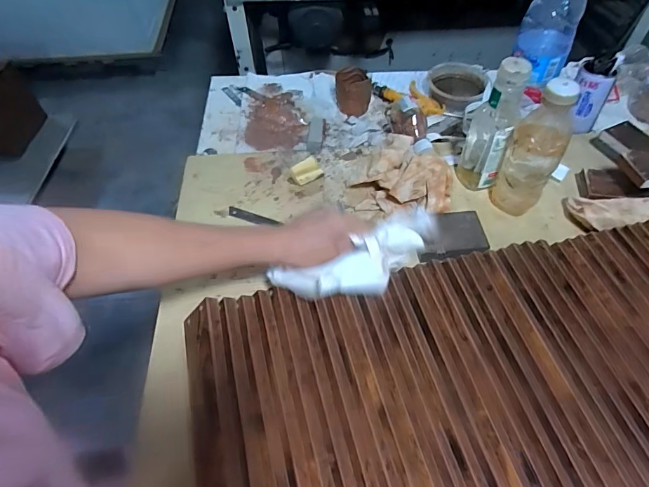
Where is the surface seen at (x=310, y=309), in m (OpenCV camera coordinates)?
(-0.016, 0.079, 0.486)

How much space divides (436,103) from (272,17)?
1.016 meters

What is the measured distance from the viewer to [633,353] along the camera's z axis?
43.7 cm

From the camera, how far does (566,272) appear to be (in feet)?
1.648

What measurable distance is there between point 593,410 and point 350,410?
0.826 ft

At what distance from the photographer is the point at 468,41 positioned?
1668 millimetres

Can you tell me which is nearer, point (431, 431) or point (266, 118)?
point (431, 431)

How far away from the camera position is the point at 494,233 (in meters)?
0.606

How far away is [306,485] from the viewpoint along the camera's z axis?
379 millimetres

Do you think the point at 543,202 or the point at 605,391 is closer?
the point at 605,391

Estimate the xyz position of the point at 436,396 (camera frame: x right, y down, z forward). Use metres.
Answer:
(0.118, 0.161, 0.421)

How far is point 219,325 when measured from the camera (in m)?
0.486

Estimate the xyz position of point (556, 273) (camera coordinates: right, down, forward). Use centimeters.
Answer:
(29.6, 3.8, 50.1)

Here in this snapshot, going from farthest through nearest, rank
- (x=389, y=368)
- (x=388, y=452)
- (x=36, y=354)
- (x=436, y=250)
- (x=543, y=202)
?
1. (x=543, y=202)
2. (x=436, y=250)
3. (x=389, y=368)
4. (x=388, y=452)
5. (x=36, y=354)

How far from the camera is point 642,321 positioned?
0.459 meters

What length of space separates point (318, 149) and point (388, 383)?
0.442 m

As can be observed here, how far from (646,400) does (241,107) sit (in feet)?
2.571

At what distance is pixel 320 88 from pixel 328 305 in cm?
53.9

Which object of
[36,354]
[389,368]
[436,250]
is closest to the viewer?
[36,354]

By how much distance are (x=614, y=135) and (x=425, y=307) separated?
502 mm

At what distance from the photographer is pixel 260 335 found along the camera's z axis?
1.552 ft

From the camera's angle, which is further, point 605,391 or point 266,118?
point 266,118

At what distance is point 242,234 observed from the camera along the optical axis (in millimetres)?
445
